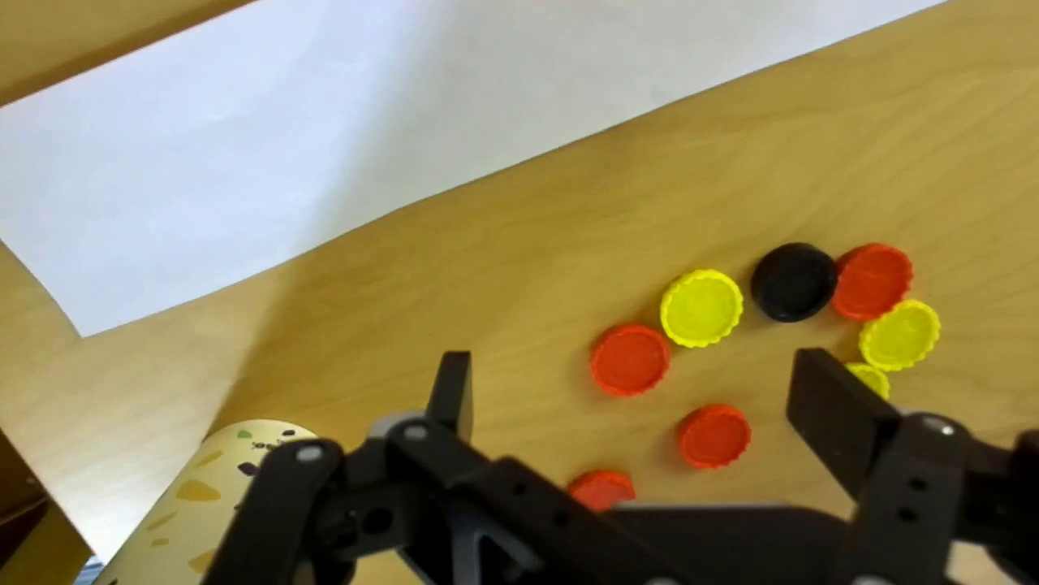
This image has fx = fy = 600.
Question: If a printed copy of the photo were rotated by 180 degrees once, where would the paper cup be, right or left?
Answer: Right

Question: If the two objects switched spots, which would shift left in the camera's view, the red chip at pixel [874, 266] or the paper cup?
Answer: The red chip

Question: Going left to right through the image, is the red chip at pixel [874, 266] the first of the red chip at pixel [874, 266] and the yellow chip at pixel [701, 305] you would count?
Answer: No

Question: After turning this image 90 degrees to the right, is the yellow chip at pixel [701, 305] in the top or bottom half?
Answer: Bottom

